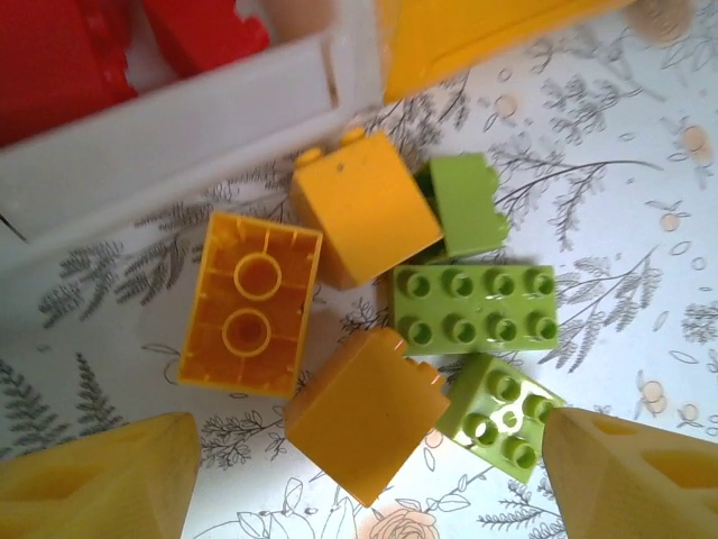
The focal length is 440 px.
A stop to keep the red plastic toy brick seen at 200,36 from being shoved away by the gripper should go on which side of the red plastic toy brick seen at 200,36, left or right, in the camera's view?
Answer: left
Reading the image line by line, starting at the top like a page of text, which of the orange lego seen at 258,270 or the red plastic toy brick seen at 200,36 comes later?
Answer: the orange lego
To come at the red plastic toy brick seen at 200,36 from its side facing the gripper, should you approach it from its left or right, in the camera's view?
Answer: right
